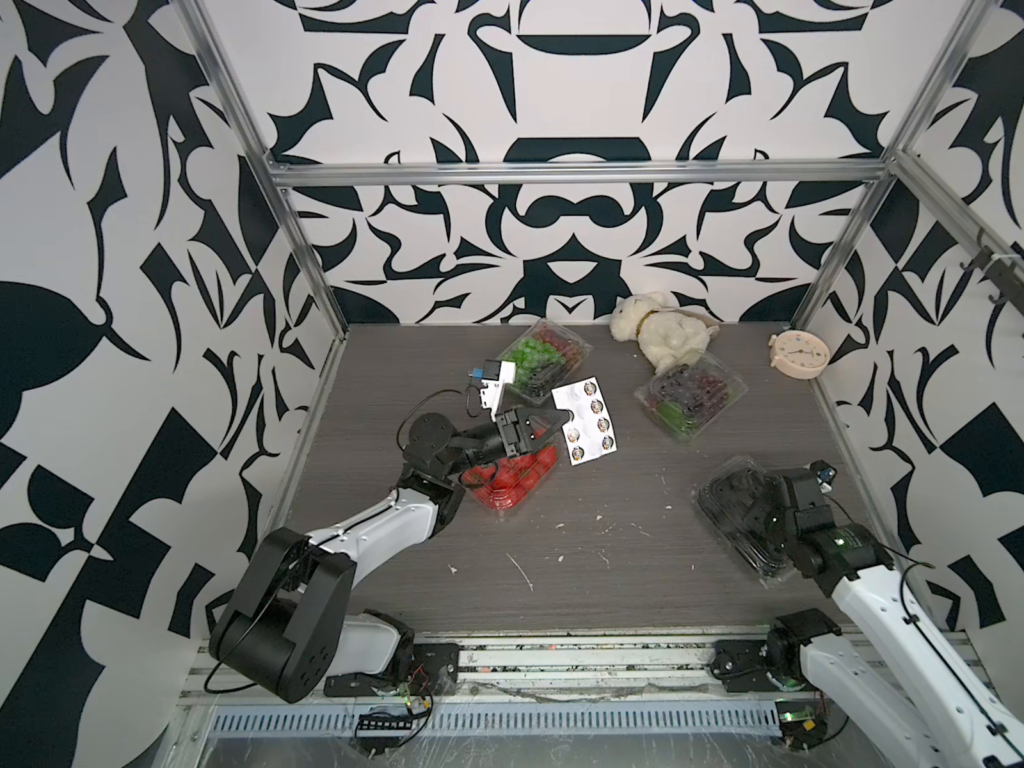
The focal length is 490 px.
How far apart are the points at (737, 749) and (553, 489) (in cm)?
48.1
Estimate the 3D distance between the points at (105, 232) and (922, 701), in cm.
104.2
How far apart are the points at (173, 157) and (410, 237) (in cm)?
43.1
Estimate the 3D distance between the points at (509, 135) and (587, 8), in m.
0.236
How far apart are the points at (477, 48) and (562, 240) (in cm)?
40.6
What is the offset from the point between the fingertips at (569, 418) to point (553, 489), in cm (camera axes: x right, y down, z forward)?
-2.2, 16.0, 23.9
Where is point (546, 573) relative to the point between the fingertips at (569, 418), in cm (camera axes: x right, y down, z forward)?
-3.4, 28.5, 14.3
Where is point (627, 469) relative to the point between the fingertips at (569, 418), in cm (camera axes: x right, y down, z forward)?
12.8, 12.6, 26.7
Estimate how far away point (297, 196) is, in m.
0.992
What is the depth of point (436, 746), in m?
0.693
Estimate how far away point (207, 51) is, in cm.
77.0
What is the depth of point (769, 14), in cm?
76.3
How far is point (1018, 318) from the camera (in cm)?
66.1
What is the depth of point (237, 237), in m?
0.877
